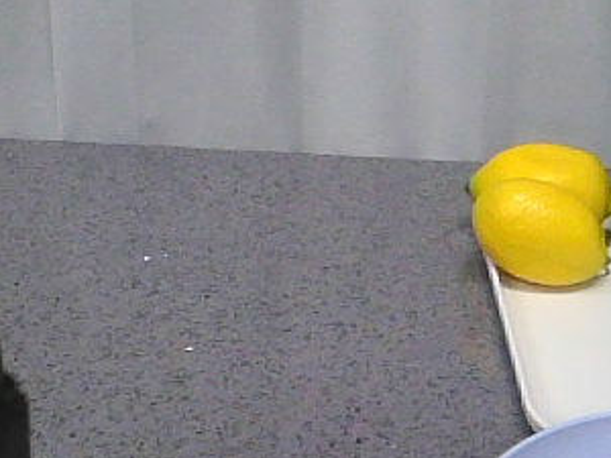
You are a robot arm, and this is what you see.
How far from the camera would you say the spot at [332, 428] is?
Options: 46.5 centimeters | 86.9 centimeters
46.5 centimeters
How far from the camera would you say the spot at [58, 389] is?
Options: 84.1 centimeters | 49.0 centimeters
49.0 centimeters
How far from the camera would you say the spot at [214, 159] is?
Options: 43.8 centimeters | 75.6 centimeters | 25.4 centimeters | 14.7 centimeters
75.6 centimeters
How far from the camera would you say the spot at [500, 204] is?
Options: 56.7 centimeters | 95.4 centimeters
56.7 centimeters
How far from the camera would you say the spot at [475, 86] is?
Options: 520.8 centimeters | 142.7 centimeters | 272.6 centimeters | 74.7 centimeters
74.7 centimeters
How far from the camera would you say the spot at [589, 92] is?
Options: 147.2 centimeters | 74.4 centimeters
74.4 centimeters
